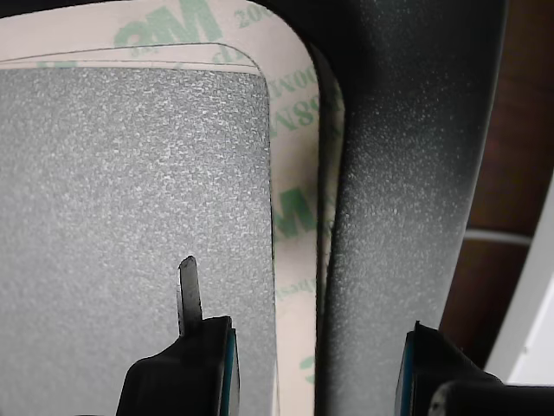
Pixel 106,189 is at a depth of 157 mm.
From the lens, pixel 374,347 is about 179 mm away.
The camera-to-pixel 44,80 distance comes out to 140 mm.
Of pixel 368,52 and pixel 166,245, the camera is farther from pixel 166,245.
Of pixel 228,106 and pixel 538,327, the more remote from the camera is pixel 538,327.
